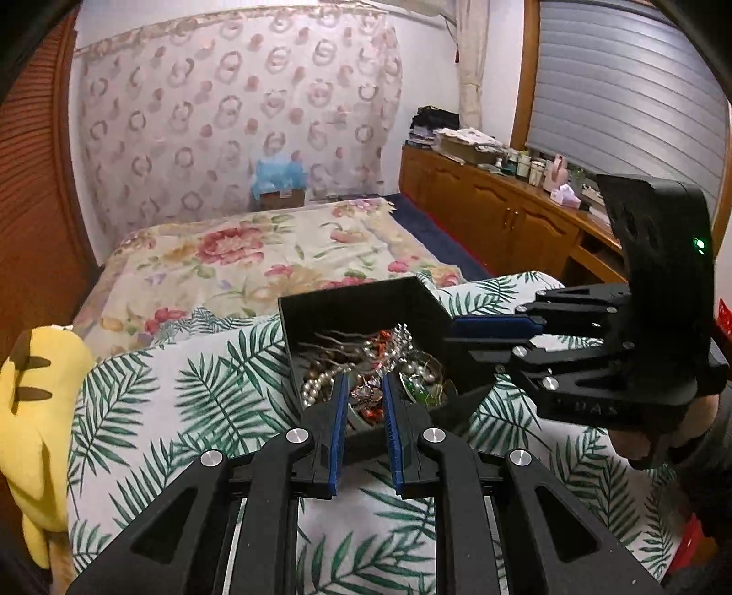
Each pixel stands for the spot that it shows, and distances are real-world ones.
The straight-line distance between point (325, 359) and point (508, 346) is fourteen centimetres.
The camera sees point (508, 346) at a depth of fourteen centimetres.
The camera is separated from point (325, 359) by twenty-three centimetres.
